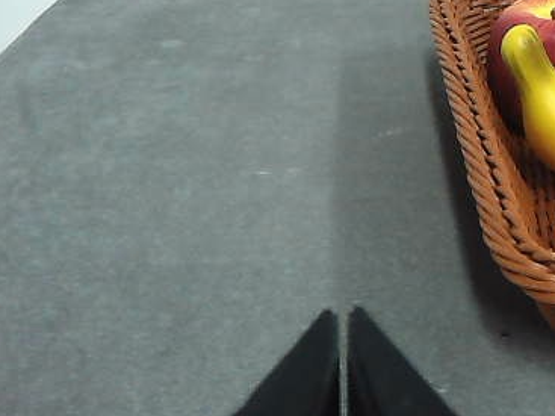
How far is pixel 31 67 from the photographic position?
51.5cm

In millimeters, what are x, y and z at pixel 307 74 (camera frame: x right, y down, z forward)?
(21, -91, 466)

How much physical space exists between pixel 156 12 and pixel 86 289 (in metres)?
0.351

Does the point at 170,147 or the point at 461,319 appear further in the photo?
the point at 170,147

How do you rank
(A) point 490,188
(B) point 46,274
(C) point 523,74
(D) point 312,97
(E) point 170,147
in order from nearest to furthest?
(A) point 490,188, (C) point 523,74, (B) point 46,274, (E) point 170,147, (D) point 312,97

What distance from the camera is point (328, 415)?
0.104m

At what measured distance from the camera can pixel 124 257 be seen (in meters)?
0.328

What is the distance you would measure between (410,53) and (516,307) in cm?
25.4

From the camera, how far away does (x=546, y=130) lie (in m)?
0.277

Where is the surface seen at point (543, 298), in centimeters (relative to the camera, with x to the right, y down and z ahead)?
(8.1, 2.8, 20.5)

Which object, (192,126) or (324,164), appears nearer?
(324,164)

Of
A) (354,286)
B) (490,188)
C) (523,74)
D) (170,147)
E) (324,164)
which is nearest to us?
(490,188)

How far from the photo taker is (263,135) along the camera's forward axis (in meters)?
0.406

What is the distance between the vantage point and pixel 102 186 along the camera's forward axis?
0.378 meters

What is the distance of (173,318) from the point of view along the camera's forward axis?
29.3 cm

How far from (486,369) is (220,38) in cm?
36.2

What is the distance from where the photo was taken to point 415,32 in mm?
511

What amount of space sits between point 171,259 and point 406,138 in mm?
152

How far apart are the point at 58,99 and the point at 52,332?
0.218 m

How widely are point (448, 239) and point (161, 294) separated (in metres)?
0.131

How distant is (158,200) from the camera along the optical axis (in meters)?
0.363

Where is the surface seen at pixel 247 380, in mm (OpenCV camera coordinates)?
(-11, 64, 263)

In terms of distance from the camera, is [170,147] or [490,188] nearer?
[490,188]
